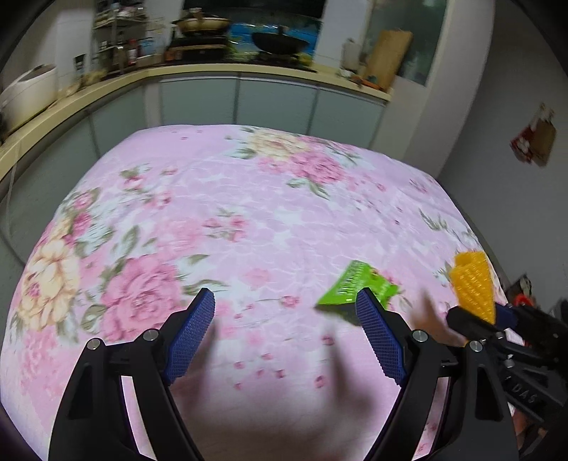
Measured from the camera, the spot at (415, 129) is 29.3 inches away.
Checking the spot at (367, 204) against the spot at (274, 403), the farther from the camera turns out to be the spot at (367, 204).
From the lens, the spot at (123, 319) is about 4.8 inches away.
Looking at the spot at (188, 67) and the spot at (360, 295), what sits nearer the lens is the spot at (360, 295).
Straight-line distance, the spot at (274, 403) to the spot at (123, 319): 4.8 inches.
